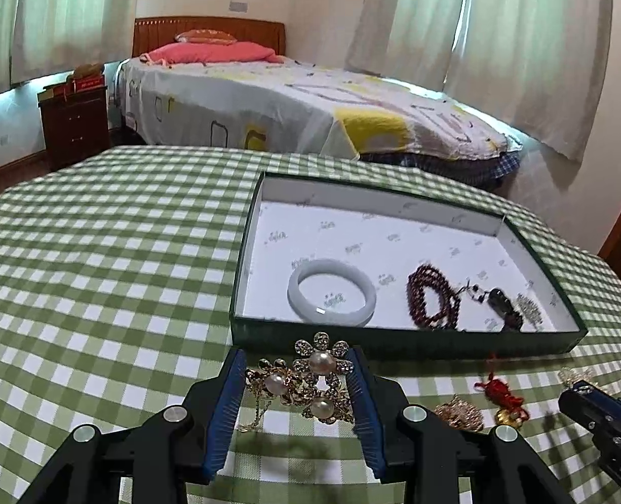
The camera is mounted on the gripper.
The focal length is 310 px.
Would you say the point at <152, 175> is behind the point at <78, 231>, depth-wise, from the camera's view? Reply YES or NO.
YES

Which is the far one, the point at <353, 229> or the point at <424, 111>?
The point at <424, 111>, by depth.

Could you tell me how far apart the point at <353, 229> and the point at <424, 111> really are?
About 911 mm apart.

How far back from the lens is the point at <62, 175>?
Maybe 360 mm.

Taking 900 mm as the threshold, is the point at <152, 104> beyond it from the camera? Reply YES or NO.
YES

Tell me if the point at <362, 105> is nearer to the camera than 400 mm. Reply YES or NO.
NO

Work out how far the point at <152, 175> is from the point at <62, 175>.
approx 169 mm

